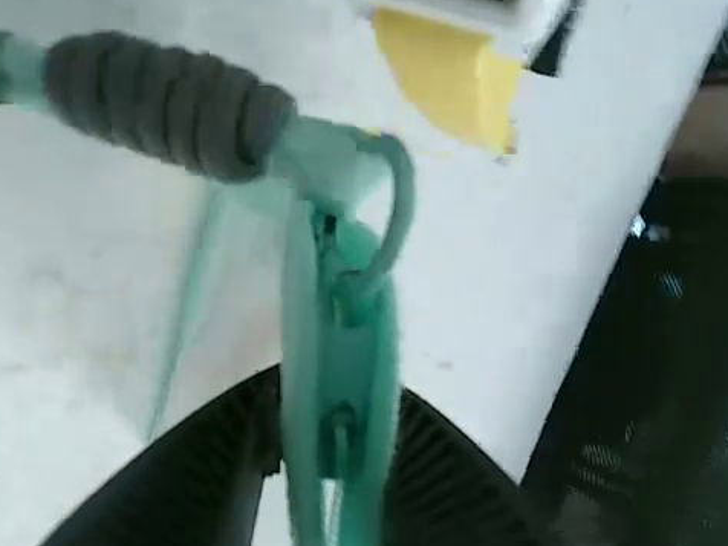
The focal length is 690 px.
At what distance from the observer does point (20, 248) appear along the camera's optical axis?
0.220 metres

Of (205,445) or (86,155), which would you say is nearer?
(205,445)

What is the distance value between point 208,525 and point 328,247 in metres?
0.050

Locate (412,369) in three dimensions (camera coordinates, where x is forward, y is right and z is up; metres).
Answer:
(0.349, 0.025, -0.049)

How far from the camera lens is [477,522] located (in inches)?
3.75

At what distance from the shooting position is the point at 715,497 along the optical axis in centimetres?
57.9

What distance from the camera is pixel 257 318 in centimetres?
28.4

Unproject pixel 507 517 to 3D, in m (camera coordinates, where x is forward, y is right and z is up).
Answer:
(0.096, 0.020, -0.034)

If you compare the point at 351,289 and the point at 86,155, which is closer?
the point at 351,289

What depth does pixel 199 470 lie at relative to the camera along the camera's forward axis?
0.104 meters

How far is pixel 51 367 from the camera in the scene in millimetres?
239

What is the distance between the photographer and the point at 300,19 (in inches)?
10.02

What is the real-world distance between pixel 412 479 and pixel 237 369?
0.628 feet

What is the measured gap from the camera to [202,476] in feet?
0.337

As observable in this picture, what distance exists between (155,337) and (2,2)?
4.77 inches

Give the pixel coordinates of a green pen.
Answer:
(161, 91)

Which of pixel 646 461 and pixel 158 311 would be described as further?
pixel 646 461

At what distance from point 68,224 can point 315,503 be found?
15.3 cm
